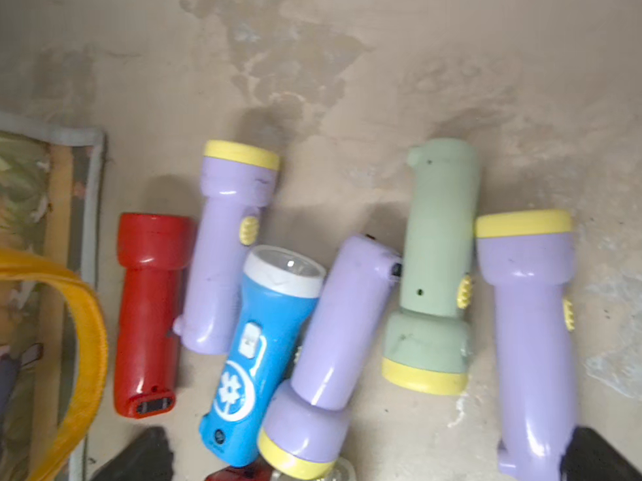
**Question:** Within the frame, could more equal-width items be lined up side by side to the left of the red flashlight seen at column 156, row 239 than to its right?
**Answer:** no

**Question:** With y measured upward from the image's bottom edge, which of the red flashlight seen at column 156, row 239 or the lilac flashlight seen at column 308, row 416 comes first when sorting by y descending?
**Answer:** the red flashlight

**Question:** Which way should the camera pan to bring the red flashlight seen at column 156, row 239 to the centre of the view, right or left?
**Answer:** left

